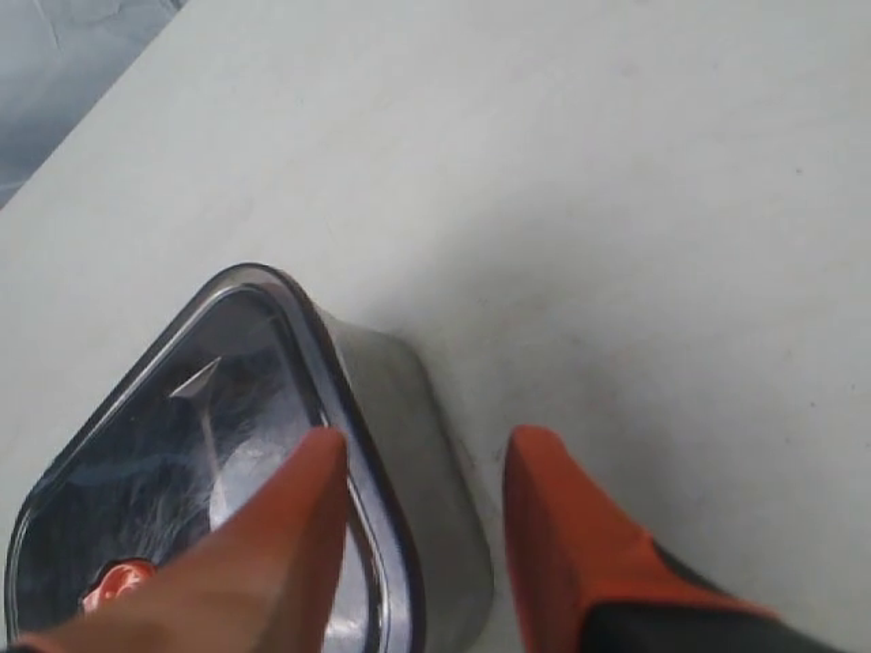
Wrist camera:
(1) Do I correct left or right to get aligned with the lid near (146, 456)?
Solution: left
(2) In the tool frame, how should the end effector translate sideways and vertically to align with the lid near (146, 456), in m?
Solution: left 0.093 / down 0.054
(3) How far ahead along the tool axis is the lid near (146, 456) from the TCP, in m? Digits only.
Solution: 0.089
